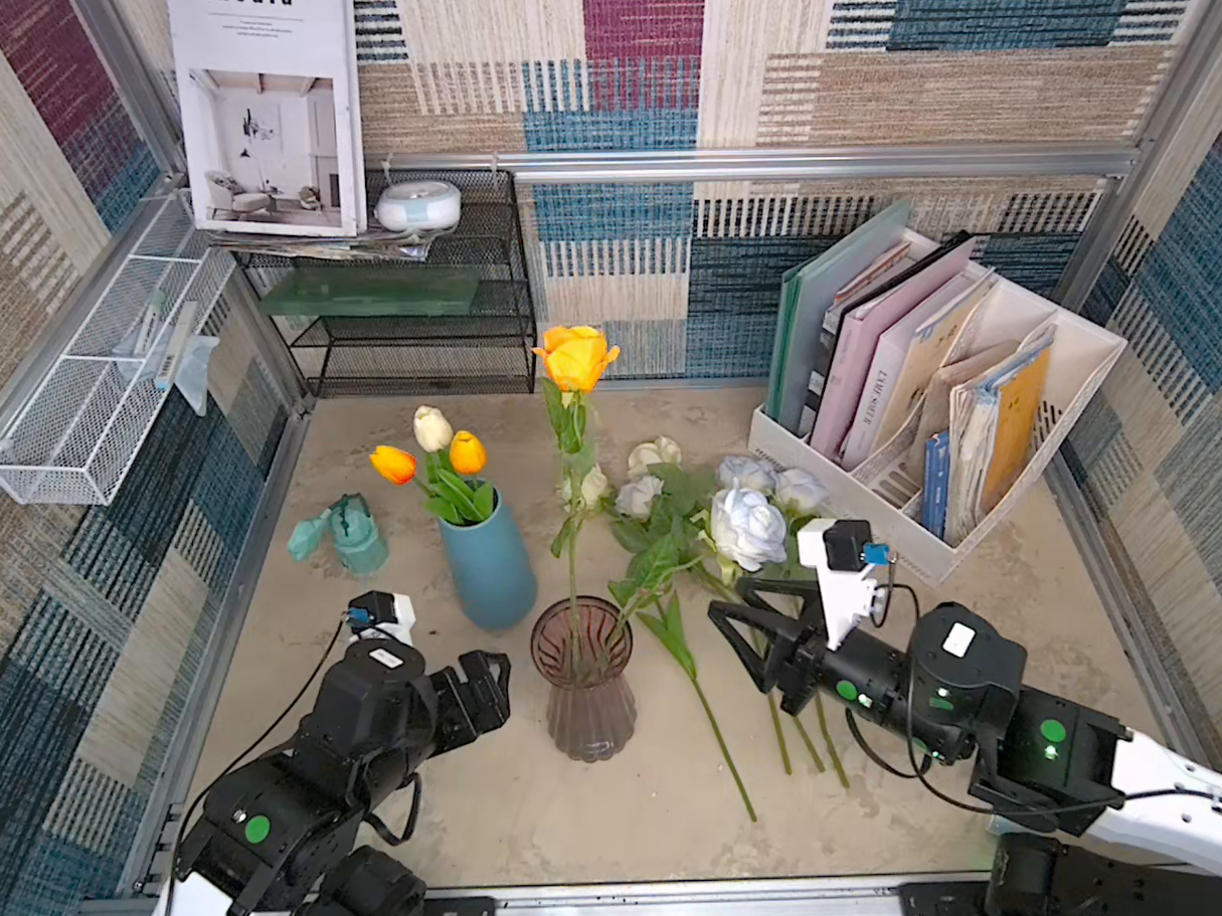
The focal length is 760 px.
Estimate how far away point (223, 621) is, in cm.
103.2
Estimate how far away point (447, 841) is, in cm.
81.6
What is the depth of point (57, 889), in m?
0.745
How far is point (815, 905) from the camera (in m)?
0.772
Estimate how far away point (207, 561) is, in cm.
101.4
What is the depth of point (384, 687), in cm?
52.0
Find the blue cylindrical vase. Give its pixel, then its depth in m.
(486, 555), 0.813 m
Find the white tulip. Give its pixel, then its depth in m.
(432, 430), 0.746 m
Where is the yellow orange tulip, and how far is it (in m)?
(468, 453), 0.722 m
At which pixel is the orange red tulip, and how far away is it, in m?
(398, 466), 0.743 m
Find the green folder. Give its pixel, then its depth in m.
(793, 370), 1.001 m
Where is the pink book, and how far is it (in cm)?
(832, 424), 99.6 cm
